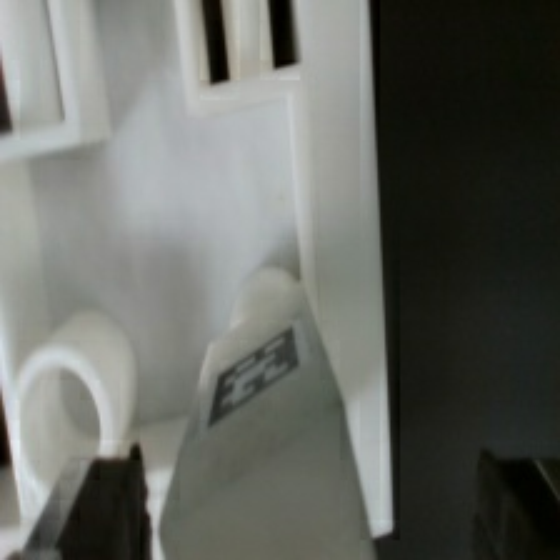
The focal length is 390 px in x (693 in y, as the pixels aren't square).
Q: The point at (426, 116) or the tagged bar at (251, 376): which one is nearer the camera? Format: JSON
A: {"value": "tagged bar at (251, 376)"}
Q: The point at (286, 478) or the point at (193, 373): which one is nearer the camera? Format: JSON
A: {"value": "point at (286, 478)"}
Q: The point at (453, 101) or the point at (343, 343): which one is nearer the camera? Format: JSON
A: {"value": "point at (343, 343)"}
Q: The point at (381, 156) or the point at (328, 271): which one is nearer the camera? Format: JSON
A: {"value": "point at (328, 271)"}
